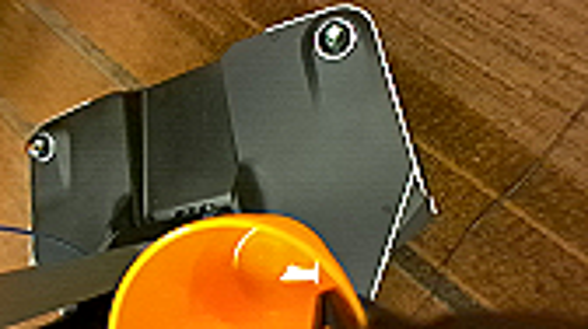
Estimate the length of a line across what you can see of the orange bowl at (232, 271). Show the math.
Actual size ≈ 7.5 cm
Edges: (127, 271), (341, 271)
Size in the image = 341 - 127 = 214 px
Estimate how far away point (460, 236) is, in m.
0.61
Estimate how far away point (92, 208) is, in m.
0.52
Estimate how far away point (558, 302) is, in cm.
56.2
